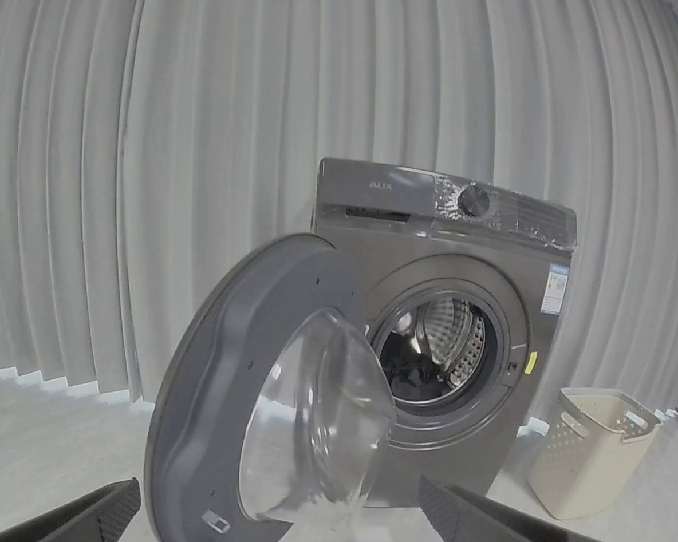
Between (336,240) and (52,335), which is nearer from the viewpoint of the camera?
(336,240)

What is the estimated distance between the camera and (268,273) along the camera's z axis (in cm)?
25.1

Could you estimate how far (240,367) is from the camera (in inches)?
8.31

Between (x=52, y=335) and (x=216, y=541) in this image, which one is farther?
(x=52, y=335)

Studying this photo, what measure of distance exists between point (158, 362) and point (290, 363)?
0.96m

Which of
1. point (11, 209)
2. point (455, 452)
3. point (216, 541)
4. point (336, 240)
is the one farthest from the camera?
point (11, 209)

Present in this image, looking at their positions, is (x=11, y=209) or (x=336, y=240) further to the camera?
(x=11, y=209)

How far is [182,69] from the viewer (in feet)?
2.75

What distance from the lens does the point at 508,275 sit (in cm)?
61.1

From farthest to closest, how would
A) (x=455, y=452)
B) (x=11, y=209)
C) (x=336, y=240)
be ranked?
(x=11, y=209), (x=455, y=452), (x=336, y=240)

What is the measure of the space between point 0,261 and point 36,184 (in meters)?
0.41

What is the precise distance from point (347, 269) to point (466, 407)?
1.644ft

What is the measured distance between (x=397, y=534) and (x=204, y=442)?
72.9cm

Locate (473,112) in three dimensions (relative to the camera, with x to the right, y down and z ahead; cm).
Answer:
(48.4, -56.2, 100.0)

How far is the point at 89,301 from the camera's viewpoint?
868 millimetres

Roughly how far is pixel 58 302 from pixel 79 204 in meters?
0.41

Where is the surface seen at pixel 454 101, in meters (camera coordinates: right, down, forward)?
(0.410, -0.587, 0.983)

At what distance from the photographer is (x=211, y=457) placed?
18.6 centimetres

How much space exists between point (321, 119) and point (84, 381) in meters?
1.39

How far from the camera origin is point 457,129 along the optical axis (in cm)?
100.1

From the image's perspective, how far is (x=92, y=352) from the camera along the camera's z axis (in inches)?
36.25

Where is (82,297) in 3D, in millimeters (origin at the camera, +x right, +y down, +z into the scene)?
(-997, 62, 898)

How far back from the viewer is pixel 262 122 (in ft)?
2.93
